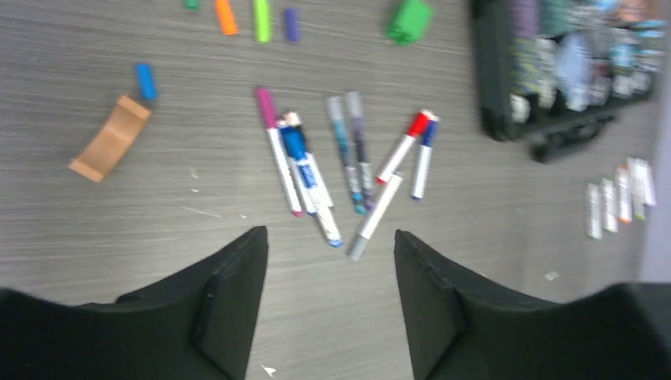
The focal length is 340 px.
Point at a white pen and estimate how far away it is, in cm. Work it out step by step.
Position in the image: (369, 225)
Edge pixels: (350, 258), (398, 173)
Size in pixels = √((398 - 350)² + (258 - 173)²) = 98 px
Actual size ≈ 12.0 cm
Distance = focal length × actual size / size in pixels = 340 × 12.0 / 98 = 41.6 cm
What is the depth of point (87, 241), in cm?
31.2
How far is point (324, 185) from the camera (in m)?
0.392
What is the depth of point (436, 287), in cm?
8.4
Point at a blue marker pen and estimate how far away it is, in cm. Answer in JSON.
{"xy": [297, 152], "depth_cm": 35.4}
